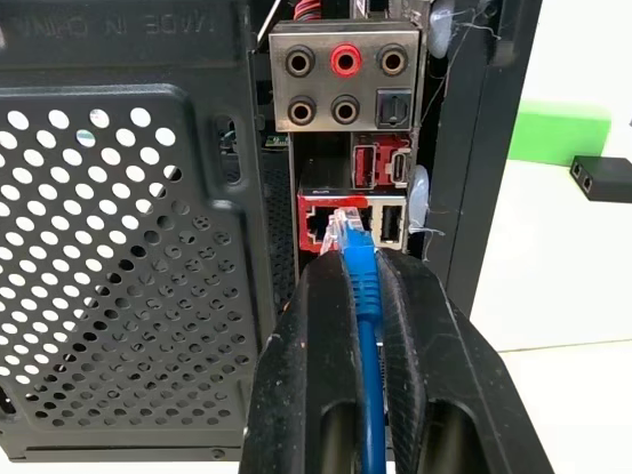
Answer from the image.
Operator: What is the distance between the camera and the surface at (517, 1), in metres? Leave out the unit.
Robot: 0.099
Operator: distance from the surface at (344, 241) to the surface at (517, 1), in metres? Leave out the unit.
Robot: 0.068
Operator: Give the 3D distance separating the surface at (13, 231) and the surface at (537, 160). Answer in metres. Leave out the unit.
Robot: 0.462
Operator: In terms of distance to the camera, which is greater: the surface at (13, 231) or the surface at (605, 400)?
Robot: surface at (605, 400)
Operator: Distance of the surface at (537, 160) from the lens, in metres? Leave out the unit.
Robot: 0.459
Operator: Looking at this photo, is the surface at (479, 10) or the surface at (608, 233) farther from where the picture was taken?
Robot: surface at (608, 233)
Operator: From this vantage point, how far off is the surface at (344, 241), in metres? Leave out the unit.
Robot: 0.115
